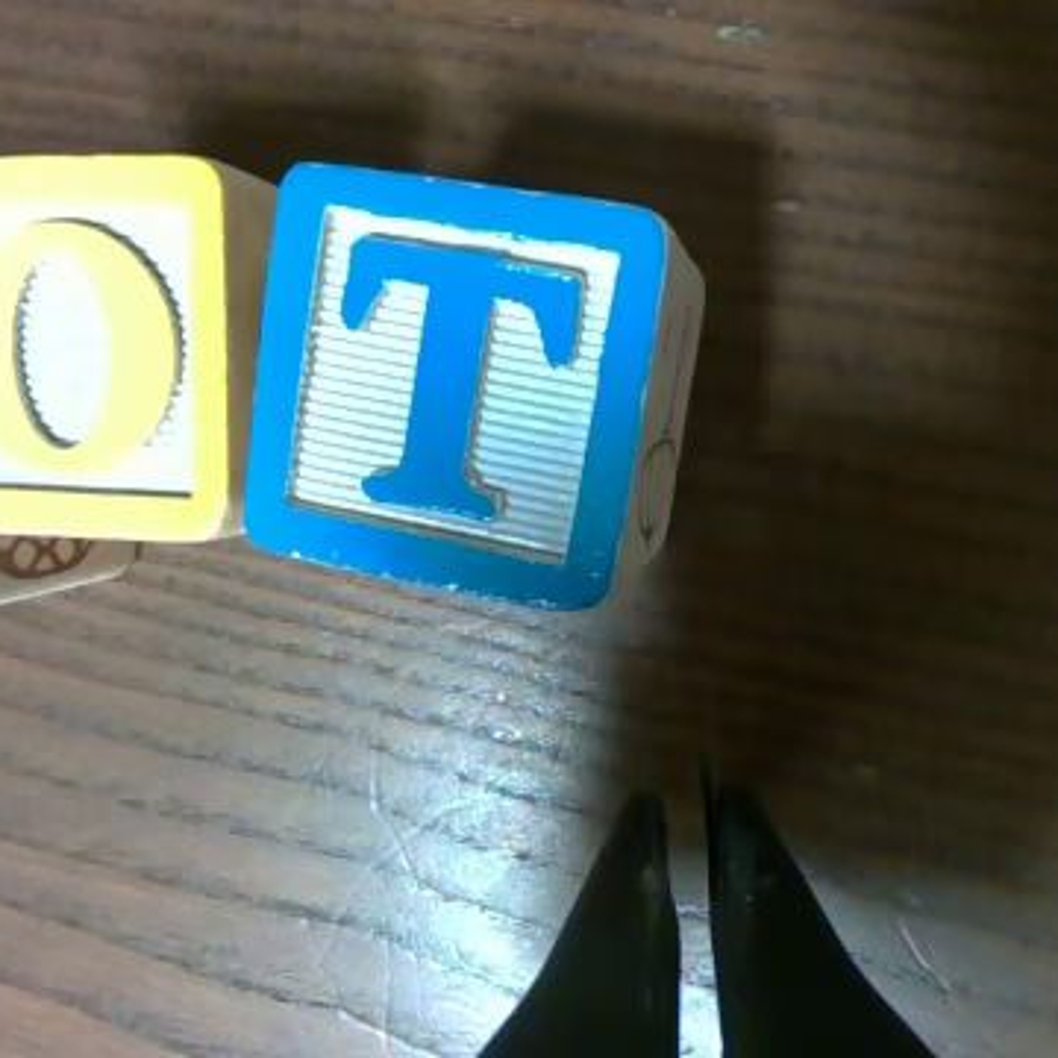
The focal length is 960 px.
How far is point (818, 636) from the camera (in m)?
0.100
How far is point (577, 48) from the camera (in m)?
0.096
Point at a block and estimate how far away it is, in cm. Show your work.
Location: (483, 310)
Opposite edges: (441, 585), (501, 190)
Span in the image = √((501 - 441)² + (585 - 190)²) = 400 px
Physical span ≈ 2.9 cm
Distance = focal length × physical span / span in the image = 960 × 2.9 / 400 = 7.0 cm
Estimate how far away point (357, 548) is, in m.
0.073
